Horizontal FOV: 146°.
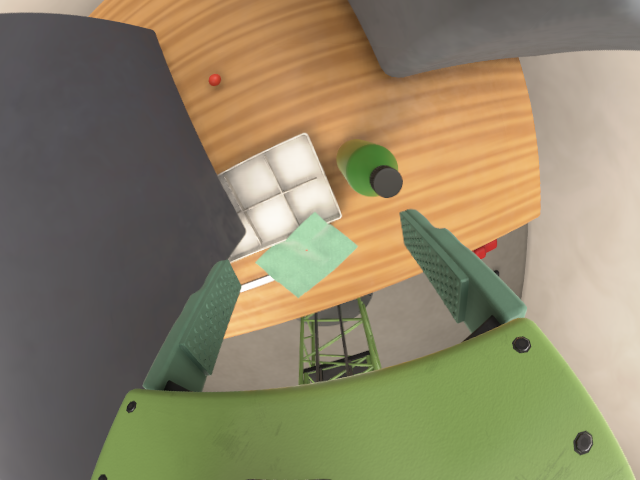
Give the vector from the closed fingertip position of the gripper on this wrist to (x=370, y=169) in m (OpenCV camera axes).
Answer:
(0.072, -0.104, 0.183)

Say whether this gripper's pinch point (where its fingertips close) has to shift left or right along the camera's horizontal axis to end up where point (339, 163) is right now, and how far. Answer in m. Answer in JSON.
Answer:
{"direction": "right", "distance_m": 0.040}

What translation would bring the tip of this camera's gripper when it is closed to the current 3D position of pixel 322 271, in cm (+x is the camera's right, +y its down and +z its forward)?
(0.9, 7.3, 49.2)

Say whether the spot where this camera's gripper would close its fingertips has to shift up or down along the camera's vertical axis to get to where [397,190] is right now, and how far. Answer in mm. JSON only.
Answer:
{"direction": "up", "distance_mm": 71}

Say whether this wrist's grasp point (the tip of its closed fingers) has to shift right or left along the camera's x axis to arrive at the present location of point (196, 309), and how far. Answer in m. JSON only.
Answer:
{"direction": "left", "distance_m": 0.055}

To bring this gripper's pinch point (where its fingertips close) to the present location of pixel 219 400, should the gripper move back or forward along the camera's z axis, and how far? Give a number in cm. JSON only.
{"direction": "back", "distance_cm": 10.2}

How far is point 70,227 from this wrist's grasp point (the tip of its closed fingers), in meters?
0.252

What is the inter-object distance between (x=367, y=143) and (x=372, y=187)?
0.106 m

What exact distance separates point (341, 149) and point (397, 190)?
20.9 centimetres

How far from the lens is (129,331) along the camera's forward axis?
0.669ft

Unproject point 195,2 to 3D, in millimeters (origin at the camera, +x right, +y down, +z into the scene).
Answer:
(-280, -534, 329)

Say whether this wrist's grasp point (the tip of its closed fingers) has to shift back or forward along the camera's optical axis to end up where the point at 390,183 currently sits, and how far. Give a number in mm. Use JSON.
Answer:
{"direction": "forward", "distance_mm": 156}

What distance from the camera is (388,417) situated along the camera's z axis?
0.034 m

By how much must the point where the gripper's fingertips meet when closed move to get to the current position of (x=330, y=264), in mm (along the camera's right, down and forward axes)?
(29, 54, 483)

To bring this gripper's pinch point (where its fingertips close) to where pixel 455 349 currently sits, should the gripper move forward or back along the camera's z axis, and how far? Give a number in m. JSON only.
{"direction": "back", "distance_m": 0.105}

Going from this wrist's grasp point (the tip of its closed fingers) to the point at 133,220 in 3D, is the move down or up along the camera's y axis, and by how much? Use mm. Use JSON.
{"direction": "up", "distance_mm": 32}

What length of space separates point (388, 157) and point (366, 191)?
0.200ft

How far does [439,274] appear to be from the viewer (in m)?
0.094

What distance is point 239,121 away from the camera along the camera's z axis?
0.471m

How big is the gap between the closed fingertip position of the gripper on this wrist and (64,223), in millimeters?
255
